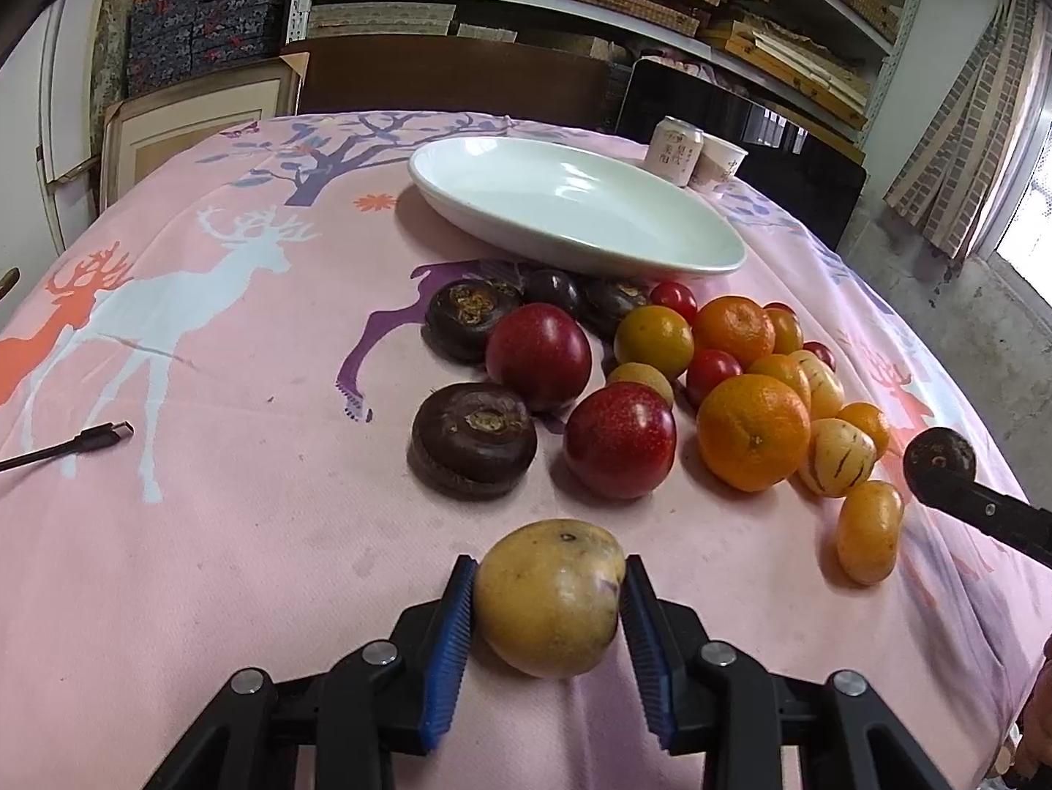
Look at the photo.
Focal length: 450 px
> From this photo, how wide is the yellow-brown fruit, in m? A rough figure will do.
0.03 m
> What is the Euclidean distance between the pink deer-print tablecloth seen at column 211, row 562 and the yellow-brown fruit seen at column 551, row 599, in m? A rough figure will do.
0.10 m
